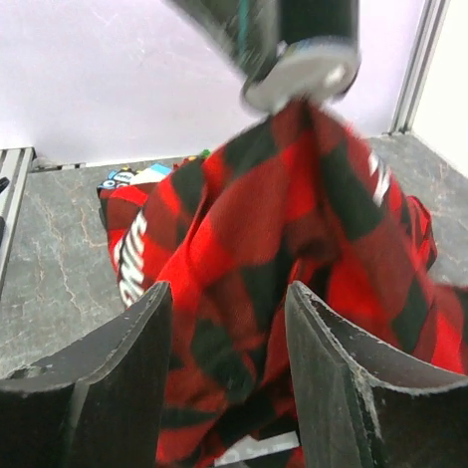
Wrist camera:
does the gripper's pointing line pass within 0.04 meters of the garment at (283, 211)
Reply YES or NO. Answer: YES
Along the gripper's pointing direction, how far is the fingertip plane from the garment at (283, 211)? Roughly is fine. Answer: 4 centimeters
